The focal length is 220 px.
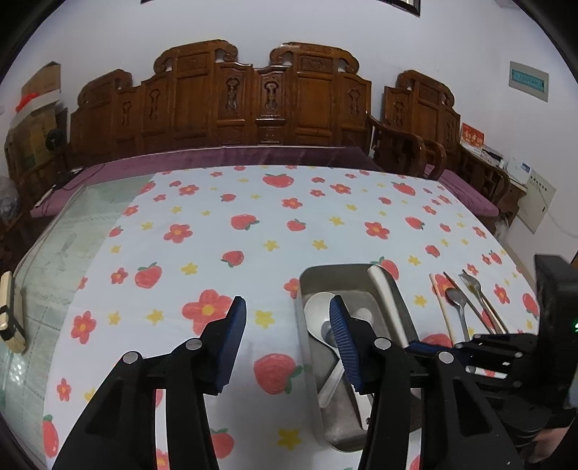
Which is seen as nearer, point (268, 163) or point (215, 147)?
point (268, 163)

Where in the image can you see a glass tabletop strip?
(46, 253)

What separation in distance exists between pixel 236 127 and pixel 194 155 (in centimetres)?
29.0

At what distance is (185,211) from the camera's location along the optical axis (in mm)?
430

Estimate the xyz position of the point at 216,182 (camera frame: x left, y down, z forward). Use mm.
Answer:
(185, -162, 532)

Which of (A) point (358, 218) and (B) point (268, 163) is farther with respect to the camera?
(B) point (268, 163)

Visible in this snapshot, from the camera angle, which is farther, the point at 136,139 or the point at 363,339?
the point at 136,139

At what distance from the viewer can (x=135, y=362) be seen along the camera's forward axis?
6.2cm

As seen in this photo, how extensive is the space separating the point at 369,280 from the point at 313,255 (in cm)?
10.4

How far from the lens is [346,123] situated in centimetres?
113.4

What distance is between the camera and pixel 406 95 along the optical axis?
41.26 inches

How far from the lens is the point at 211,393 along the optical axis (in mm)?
66

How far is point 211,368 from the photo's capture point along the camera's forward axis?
2.78 inches

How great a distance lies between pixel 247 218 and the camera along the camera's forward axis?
0.422m

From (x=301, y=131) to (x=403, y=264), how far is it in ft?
3.435

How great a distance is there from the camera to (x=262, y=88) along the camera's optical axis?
1.006 m

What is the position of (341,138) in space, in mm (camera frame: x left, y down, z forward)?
(-314, -633, 1174)

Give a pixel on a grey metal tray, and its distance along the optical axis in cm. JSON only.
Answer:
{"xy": [318, 274], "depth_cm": 27.0}

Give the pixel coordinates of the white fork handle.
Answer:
[385,289]

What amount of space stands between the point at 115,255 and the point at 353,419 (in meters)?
0.448
